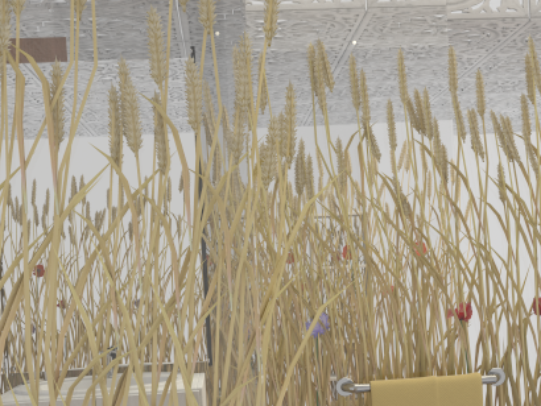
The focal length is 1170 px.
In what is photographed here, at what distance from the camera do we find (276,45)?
3005mm

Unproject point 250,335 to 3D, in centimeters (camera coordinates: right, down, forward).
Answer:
(-3, 19, 172)

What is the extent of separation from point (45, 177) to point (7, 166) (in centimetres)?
6

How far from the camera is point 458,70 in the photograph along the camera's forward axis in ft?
9.91

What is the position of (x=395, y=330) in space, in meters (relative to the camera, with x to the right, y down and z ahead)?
(0.32, 0.33, 2.98)

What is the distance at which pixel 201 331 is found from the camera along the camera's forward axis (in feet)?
5.62

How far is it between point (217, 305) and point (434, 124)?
1430 mm

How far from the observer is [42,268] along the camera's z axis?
1.71 meters

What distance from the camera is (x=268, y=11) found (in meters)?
1.80

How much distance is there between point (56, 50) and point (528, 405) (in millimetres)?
1749

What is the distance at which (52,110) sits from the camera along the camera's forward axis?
5.65 ft

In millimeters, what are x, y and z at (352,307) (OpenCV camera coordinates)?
(210, 268, 2975)

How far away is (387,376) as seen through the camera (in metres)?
2.97

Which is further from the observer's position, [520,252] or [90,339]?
[520,252]

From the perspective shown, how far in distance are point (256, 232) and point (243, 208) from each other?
125 cm

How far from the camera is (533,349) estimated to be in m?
2.99

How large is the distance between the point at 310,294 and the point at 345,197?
264 mm

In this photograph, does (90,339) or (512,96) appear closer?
(90,339)

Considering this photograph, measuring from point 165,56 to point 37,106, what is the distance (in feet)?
0.64

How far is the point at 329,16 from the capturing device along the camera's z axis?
3014 mm

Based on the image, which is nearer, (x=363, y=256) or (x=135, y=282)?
(x=135, y=282)
